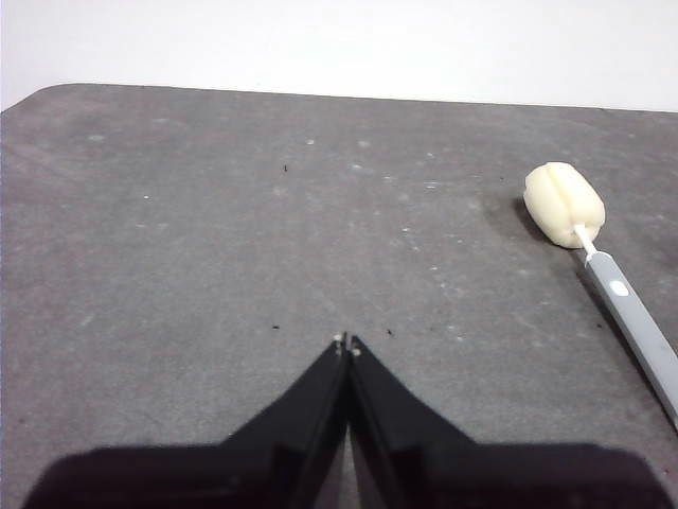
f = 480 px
Input: Need to know how long the sponge is before moving on.
Output: approximately 0.080 m
Input: Can you tell how far the grey brush handle is from the camera?
Output: approximately 0.290 m
Input: I want to know how far the sponge is from the camera.
Output: approximately 0.396 m
Input: Judging from the image, how far is the sponge located at (x=561, y=200) from the grey brush handle located at (x=653, y=350)?
Output: approximately 0.147 m
